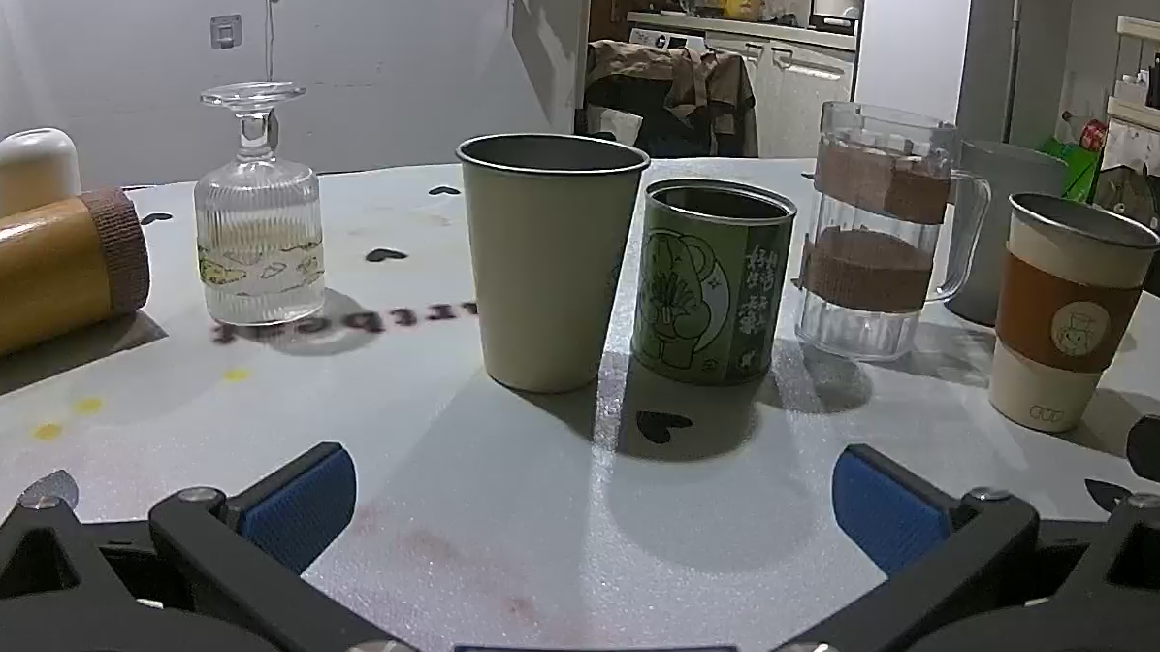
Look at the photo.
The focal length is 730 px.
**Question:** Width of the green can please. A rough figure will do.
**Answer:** about 66 mm

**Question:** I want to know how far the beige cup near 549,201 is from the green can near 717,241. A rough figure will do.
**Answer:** about 79 mm

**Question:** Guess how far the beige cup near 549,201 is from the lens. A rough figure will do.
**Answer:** about 275 mm

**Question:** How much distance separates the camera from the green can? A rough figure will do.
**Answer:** about 309 mm

